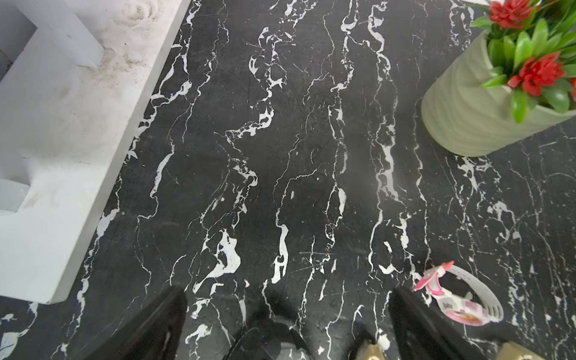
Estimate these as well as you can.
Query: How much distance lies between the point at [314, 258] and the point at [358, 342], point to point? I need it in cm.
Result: about 8 cm
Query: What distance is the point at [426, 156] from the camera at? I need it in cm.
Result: about 25 cm
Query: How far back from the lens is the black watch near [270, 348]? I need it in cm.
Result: about 16 cm
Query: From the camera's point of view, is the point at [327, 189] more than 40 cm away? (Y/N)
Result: N
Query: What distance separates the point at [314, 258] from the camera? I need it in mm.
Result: about 214 mm
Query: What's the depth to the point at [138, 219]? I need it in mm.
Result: about 215 mm
